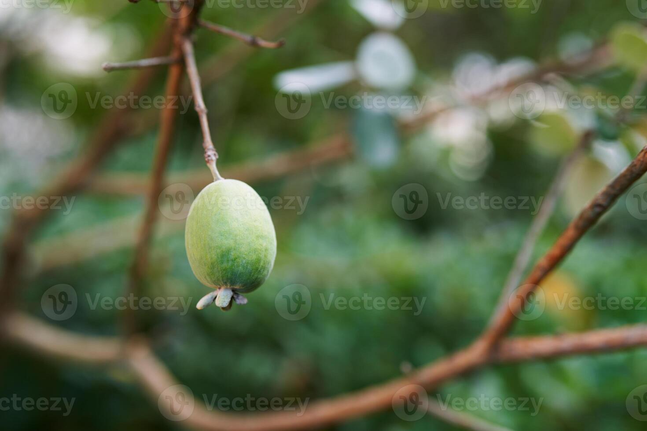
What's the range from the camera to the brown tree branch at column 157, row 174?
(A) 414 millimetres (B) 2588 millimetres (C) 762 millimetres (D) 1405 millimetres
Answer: A
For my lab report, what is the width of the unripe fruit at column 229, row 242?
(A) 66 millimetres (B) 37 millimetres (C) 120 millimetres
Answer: B
